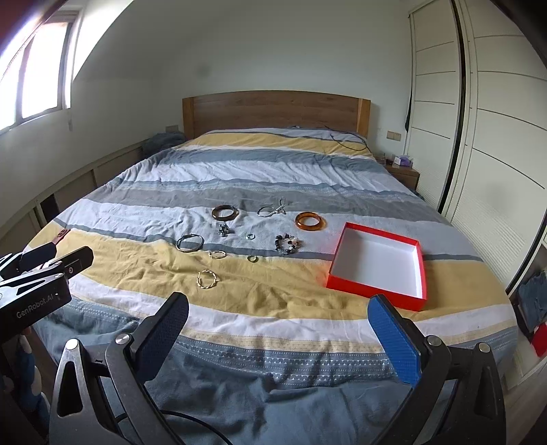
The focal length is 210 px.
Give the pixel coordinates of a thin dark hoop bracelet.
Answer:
(190, 242)

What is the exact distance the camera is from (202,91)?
1.654 m

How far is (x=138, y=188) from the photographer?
0.803 metres

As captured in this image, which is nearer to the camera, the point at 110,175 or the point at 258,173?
the point at 258,173

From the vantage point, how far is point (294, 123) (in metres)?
1.764

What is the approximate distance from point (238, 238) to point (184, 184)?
48.2 cm

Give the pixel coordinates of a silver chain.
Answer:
(272, 210)

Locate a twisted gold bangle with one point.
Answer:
[206, 279]

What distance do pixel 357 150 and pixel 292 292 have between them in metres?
1.432

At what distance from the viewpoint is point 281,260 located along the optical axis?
0.449 metres

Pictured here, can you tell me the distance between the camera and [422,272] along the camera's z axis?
1.193 ft

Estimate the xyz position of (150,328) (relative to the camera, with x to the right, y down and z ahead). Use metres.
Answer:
(-0.052, 0.039, 0.068)

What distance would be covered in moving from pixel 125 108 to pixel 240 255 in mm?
2016

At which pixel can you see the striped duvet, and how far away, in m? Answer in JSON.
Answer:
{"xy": [274, 171], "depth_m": 0.951}

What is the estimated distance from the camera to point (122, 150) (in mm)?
1462

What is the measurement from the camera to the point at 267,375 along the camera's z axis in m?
0.243

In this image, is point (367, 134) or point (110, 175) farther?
point (367, 134)

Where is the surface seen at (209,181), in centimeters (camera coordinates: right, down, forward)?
(-29.2, -21.9, 83.7)

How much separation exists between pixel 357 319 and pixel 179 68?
2.465 m

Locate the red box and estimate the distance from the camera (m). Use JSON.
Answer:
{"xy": [378, 265], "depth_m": 0.435}

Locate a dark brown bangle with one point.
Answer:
[225,212]

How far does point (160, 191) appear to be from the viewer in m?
0.767
